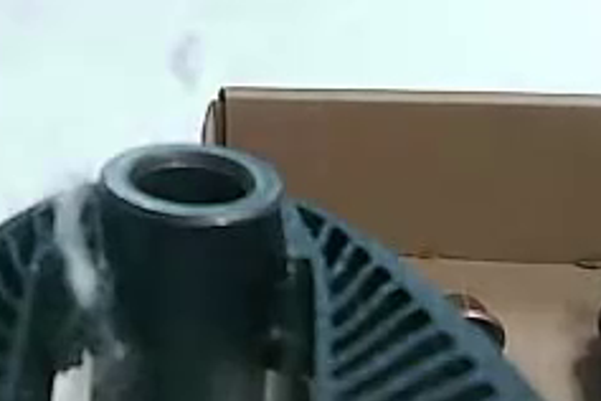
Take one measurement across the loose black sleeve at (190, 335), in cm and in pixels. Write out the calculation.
Actual span ≈ 1.9 cm
Edges: (97, 335), (277, 335)
Span in pixels = 277 − 97 = 180 px
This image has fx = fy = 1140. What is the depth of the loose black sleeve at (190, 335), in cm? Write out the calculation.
Depth = focal length × actual span / span in pixels = 1140 × 1.9 / 180 = 12.0 cm
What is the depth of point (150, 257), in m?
0.114
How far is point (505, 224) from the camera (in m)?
0.267
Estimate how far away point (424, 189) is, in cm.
26.3
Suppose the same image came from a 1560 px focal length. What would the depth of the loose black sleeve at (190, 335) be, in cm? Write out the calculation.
Depth = focal length × actual span / span in pixels = 1560 × 1.9 / 180 = 16.5 cm
